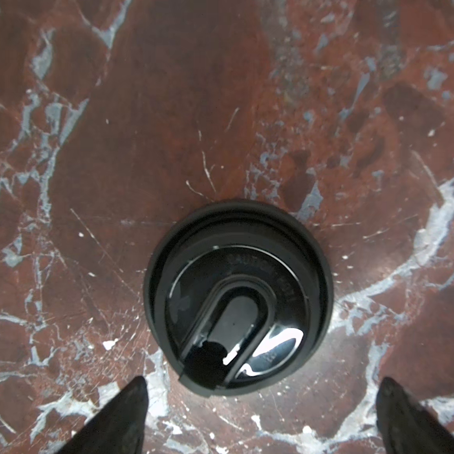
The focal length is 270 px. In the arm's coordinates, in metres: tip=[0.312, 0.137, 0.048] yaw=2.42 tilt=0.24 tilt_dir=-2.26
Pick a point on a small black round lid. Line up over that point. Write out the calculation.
Small black round lid: at (238, 282)
Where the gripper would land: (262, 347)
Error right in the picture: about -0.009 m
Error up in the picture: about 0.029 m
Picture right, in the arm's axes = (cos(yaw), sin(yaw)) = (cos(2.42), sin(2.42)) = (-0.751, 0.661)
Picture up, in the arm's axes = (-sin(yaw), cos(yaw)) = (-0.661, -0.751)
Move = error right * picture right + error up * picture up = -0.009 * (-0.751, 0.661) + 0.029 * (-0.661, -0.751) = (-0.012, -0.028) m
Target = tip + move = (0.312, 0.137) + (-0.012, -0.028) = (0.300, 0.109) m
Length of the move = sqrt((-0.012)^2 + (-0.028)^2) = 0.030 m
Already lined up (within 0.02 m)? 0.030 >= 0.02, so no
